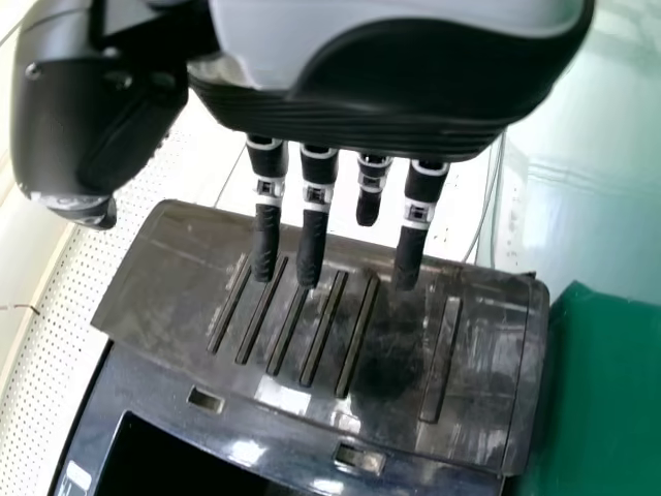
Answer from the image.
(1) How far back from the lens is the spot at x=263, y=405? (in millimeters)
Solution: 171
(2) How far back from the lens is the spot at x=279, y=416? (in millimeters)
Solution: 182
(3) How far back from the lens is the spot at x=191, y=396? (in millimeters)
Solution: 189
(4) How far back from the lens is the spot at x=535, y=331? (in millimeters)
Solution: 176
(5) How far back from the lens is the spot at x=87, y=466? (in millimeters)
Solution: 168
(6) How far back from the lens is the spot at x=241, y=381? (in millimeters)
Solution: 173
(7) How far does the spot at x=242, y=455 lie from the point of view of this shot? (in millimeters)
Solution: 175
